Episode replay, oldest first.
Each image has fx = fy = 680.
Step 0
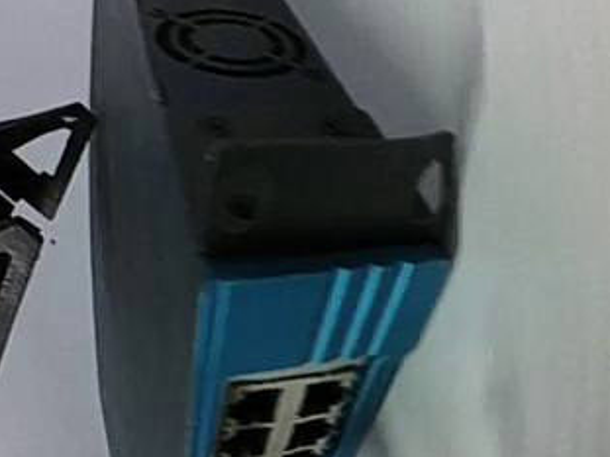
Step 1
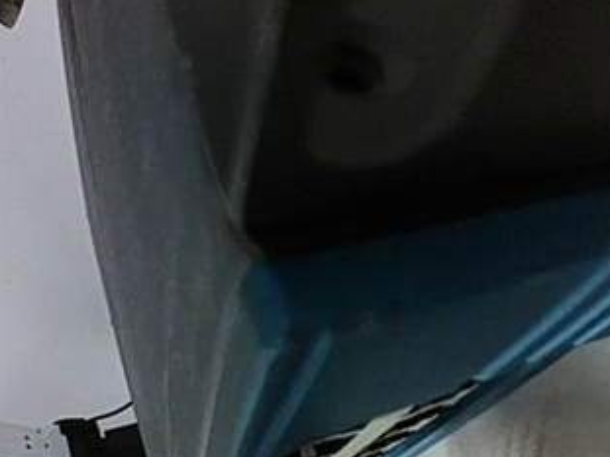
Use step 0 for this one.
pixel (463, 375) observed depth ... 114 millimeters
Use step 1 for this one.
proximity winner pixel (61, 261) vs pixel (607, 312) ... Pixel (607, 312)
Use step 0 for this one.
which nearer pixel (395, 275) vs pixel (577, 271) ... Pixel (577, 271)
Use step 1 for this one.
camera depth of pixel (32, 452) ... 648 millimeters
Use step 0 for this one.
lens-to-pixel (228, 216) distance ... 99 millimeters
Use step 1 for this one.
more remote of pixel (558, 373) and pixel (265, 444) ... Pixel (558, 373)
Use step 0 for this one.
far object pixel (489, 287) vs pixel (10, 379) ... Pixel (10, 379)
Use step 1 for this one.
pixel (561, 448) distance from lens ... 79 millimeters
